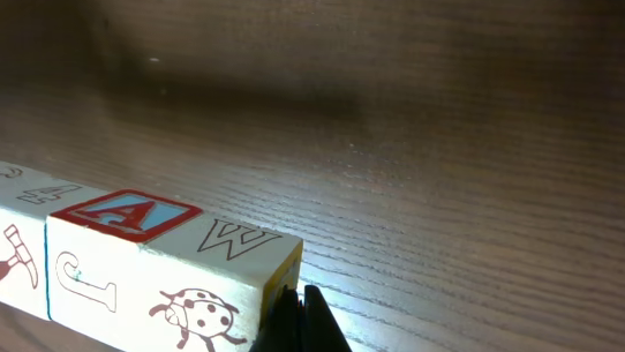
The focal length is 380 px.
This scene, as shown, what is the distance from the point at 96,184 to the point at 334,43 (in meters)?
0.158

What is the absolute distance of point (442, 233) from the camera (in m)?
0.176

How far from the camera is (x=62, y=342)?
22.8cm

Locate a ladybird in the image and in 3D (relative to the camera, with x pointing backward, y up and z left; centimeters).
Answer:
[195,311], at (-8.4, -3.1, 2.7)

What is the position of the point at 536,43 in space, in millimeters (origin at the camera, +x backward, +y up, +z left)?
(-162, 56, -94)

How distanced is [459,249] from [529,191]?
3.9cm

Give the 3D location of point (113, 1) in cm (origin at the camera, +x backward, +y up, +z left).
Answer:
(-20.1, 9.7, 11.1)

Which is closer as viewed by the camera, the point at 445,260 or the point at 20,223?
the point at 20,223

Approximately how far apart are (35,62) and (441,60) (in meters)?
0.230

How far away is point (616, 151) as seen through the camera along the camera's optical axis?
0.160m

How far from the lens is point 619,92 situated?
158 mm

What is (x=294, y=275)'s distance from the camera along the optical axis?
0.099m

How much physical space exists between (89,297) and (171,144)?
12.1 cm

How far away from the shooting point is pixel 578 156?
162 millimetres

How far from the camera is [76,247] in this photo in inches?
3.61

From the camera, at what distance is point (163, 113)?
200 millimetres

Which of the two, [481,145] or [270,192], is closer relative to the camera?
[481,145]

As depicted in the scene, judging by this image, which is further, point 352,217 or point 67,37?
point 67,37
